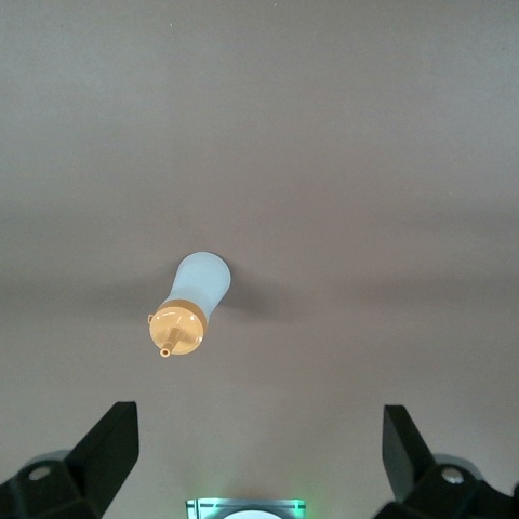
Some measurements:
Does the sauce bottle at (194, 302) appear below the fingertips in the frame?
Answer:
no
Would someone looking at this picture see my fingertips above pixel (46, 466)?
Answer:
yes
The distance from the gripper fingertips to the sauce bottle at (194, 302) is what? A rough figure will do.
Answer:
27 cm
